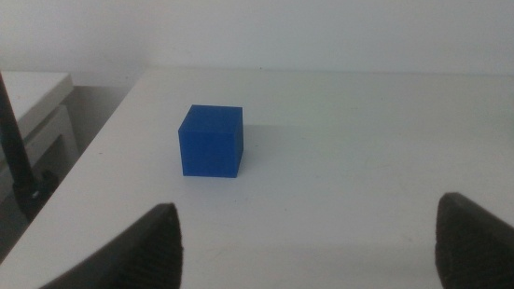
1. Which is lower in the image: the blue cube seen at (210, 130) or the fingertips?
The fingertips
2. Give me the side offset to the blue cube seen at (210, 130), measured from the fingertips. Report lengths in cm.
Left: 8 cm
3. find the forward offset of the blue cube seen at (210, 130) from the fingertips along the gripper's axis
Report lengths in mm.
254 mm
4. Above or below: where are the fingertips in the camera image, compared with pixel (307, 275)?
Above
